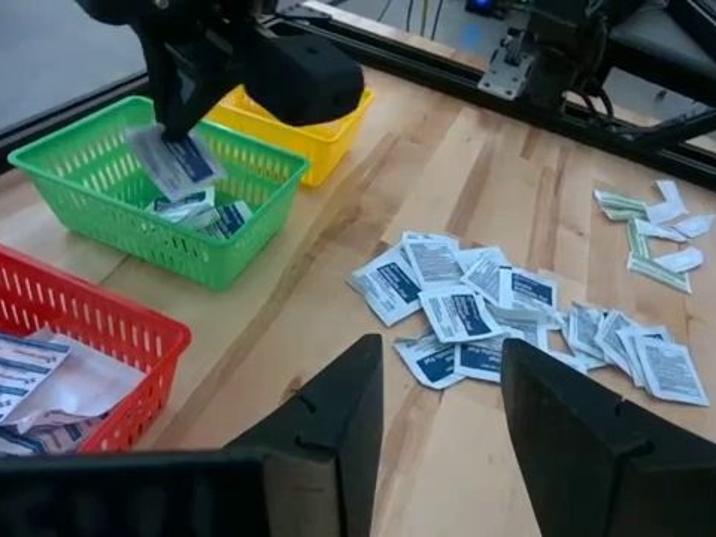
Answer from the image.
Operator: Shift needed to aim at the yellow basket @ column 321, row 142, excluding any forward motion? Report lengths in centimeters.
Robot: left 7.6 cm and up 2.2 cm
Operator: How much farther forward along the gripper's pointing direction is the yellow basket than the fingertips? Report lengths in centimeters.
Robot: 29.6 cm
